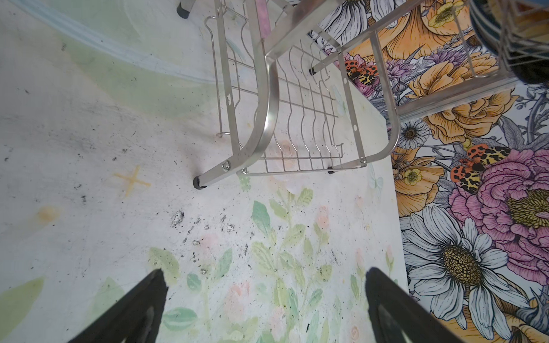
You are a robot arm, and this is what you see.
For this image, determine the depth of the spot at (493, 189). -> 63.7 cm
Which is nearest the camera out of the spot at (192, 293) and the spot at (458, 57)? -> The spot at (192, 293)
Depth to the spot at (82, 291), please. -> 16.6 cm
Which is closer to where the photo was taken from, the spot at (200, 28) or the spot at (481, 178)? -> The spot at (200, 28)
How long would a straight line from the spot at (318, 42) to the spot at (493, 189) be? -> 66.4 cm
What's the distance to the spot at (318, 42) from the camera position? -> 59.0 cm
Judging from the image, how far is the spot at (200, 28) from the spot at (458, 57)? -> 73.1 cm
